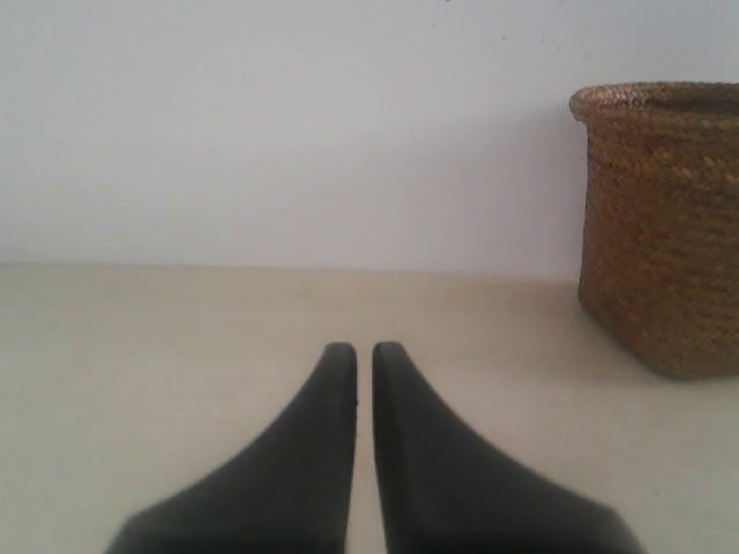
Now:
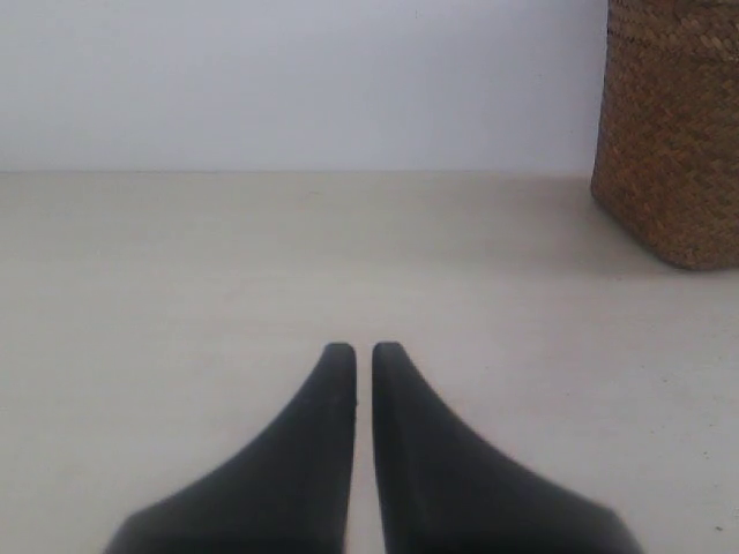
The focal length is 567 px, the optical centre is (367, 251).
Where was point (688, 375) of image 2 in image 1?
[683, 488]
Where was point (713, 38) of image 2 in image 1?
[683, 169]
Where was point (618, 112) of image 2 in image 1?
[600, 228]
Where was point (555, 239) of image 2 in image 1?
[547, 345]
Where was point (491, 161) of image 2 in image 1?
[482, 266]
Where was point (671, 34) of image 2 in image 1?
[645, 163]
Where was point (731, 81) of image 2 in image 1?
[702, 206]
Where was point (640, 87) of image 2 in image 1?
[619, 207]
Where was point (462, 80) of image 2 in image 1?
[454, 192]
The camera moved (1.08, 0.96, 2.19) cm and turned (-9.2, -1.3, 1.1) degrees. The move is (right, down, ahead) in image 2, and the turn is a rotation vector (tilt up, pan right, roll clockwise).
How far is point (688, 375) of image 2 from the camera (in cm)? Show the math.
Match in image 1: (683, 488)
Lens distortion: small
With the camera's turn undone = (683, 488) rotated by (9.2, 1.3, -1.1) degrees = (687, 383)
Disparity in y = 383 - 375 = 8 px, too small to triangulate
Depth by eye ≈ 38.7 cm
